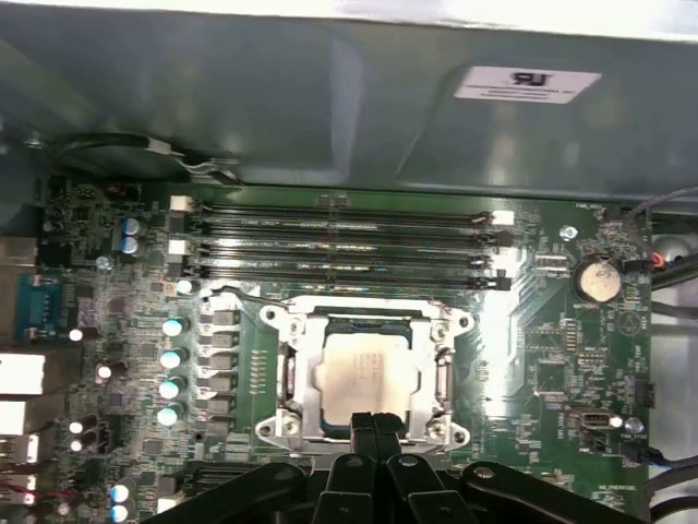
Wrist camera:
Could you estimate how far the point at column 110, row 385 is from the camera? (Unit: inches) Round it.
around 8 inches
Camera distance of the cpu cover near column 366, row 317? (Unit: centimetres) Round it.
around 21 centimetres
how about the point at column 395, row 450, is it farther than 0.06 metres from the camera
yes
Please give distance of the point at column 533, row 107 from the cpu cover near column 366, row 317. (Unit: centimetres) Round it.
around 12 centimetres
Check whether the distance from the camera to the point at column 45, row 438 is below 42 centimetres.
yes
